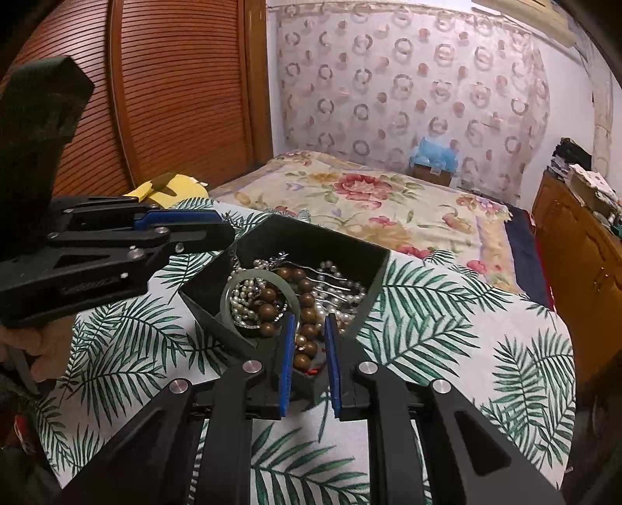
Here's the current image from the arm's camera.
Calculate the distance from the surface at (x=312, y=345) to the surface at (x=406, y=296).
around 11.3cm
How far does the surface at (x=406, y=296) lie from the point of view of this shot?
around 23.0cm
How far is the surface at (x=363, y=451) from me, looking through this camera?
around 12.5cm
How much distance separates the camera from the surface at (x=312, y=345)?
around 18.0cm
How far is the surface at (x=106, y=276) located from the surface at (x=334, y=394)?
around 9.2cm
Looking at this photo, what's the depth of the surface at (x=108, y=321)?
around 20.7cm
